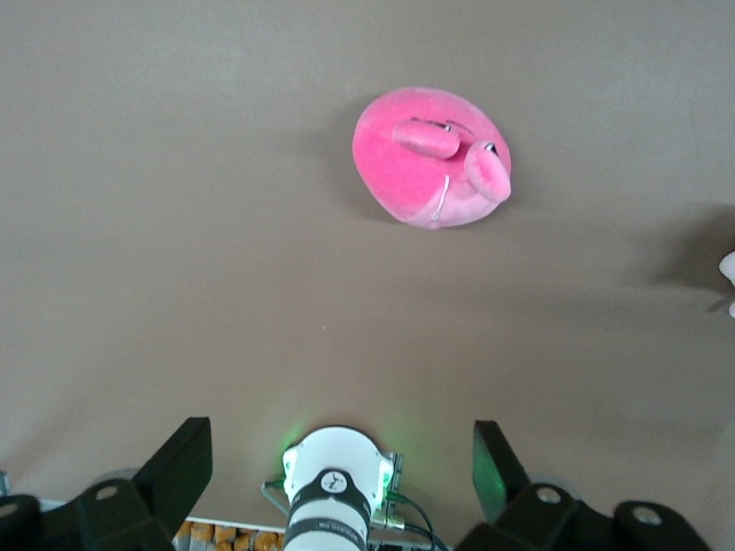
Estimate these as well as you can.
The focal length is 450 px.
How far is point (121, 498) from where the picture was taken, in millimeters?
~102mm
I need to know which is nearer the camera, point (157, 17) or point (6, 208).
Point (157, 17)
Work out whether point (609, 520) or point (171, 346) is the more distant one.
Point (171, 346)
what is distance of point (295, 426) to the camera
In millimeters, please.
~728mm
